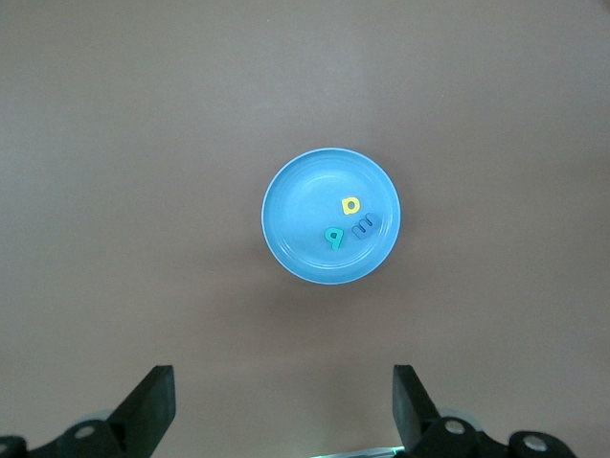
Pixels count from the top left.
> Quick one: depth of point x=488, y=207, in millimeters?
About 546 millimeters
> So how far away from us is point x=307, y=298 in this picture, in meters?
About 0.575 meters
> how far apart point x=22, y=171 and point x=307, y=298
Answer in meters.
About 0.459 meters
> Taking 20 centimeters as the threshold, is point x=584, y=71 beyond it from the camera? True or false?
True
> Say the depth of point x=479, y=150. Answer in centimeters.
About 53.0 centimeters
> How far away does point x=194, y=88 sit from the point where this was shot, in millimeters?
About 515 millimeters
